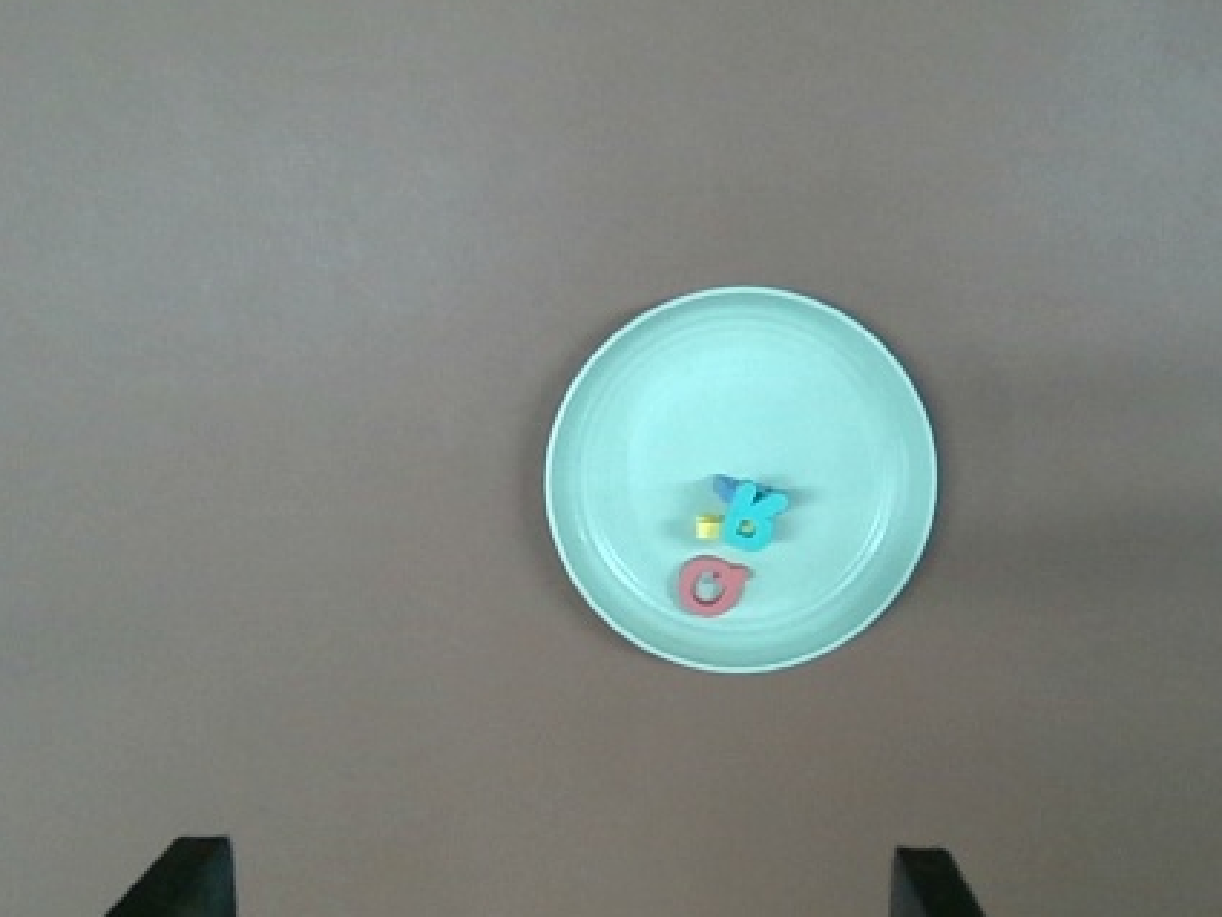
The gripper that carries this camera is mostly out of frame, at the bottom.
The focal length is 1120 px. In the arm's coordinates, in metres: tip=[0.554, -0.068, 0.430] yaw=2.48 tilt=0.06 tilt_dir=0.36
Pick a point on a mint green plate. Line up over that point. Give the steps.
Mint green plate: at (757, 383)
Going straight down, the gripper lands at: (641, 486)
Gap right in the image ≈ 0.062 m
Gap up in the image ≈ 0.054 m
Image right, in the arm's axes = (cos(yaw), sin(yaw)) = (cos(2.48), sin(2.48)) = (-0.789, 0.614)
Image up, in the arm's axes = (-sin(yaw), cos(yaw)) = (-0.614, -0.789)
Move = gap right × image right + gap up × image up = 0.062 × (-0.789, 0.614) + 0.054 × (-0.614, -0.789) = (-0.082, -0.005) m
Target = tip + move = (0.554, -0.068) + (-0.082, -0.005) = (0.472, -0.073) m
Length of the move = √((-0.082)² + (-0.005)²) = 0.082 m
Lined up already (within 0.02 m)? 0.082 ≥ 0.02, so no
